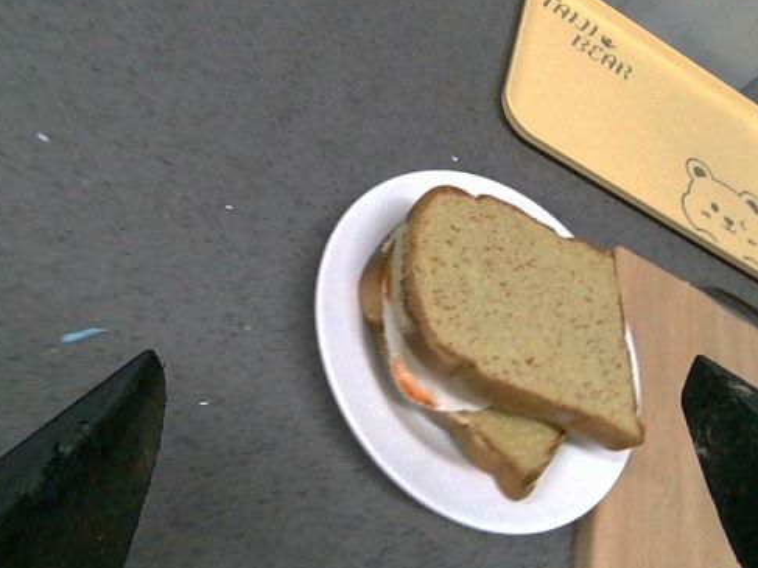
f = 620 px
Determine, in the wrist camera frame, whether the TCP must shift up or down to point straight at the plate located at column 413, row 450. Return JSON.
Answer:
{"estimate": "down"}
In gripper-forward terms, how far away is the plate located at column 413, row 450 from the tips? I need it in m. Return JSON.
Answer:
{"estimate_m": 0.129}
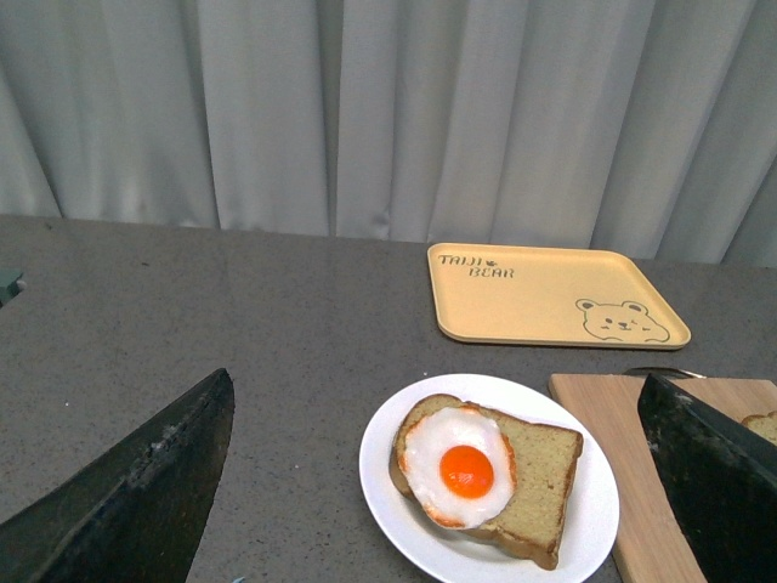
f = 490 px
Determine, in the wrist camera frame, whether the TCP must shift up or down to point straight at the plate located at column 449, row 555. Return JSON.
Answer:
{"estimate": "down"}
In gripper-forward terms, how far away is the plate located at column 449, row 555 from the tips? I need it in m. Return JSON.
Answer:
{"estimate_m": 0.117}
